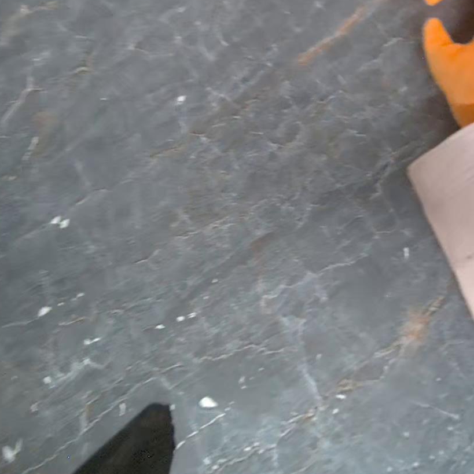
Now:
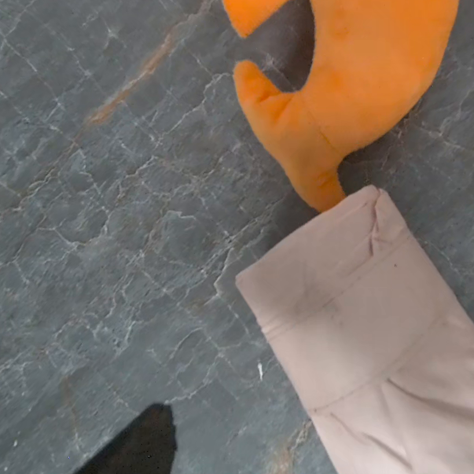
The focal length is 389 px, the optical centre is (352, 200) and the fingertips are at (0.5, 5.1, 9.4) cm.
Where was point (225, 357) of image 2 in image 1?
[379, 239]
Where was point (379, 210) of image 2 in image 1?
out of view
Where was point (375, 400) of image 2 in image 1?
out of view
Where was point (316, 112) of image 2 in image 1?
out of view
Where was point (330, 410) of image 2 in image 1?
out of view
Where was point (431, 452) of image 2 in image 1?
out of view
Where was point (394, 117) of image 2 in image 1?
out of view
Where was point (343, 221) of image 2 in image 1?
out of view
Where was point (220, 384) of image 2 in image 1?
[374, 258]
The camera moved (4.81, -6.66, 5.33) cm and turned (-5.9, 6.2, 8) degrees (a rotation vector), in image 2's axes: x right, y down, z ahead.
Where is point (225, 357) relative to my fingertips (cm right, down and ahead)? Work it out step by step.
In image 1: (379, 239)
Lens distortion: small
Corrected for the turn = (379, 239) rotated by (5.9, -6.2, -8) degrees = (339, 198)
Disparity in y = 198 − 357 = -159 px
Pixels from centre = 198 − 200 = -2 px
Depth = (focal length × move down − pixels from centre × move ahead) / disparity = (389 × (-6.66) − (-2) × 5.33) / (-159) = (-2590.74 − (-10.66)) / (-159) = -2580.08 / (-159) = 16.2 cm
Right of the camera ≈ -5.3 cm
Down from the camera ≈ 6.1 cm
From the fingertips = (right, down, depth) − fingertips = (-5.3, 6.1, 16.2) − (0.5, 5.1, 9.4) = (-5.8, 1.0, 6.8) cm
Between the fingers? no
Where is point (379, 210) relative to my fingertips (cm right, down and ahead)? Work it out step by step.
In image 1: out of view, so can't triangulate
Estimated depth ≈ 13.6 cm
Right of the camera = (x − centre x) × depth / focal length = (379 − 352) × 13.6 / 389 = 0.9 cm
Down from the camera = (y − centre y) × depth / focal length = (210 − 200) × 13.6 / 389 = 0.3 cm
From the fingertips = (right, down, depth) − fingertips = (0.9, 0.3, 13.6) − (0.5, 5.1, 9.4) = (0.4, -4.8, 4.2) cm
Between the fingers? no
